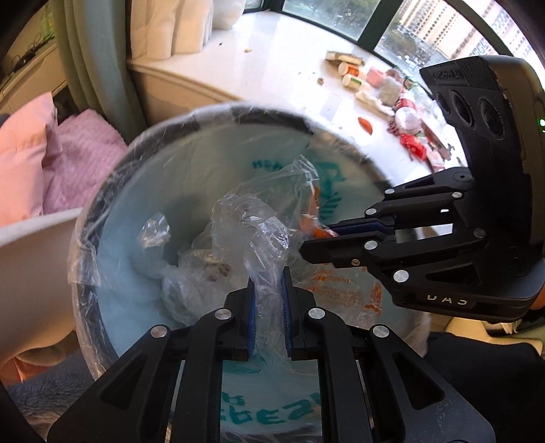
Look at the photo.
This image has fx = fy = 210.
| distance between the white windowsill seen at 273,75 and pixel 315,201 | 349 millimetres |
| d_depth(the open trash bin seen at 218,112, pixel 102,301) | 48 millimetres |
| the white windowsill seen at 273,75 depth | 348 millimetres |
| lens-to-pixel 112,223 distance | 109 millimetres |
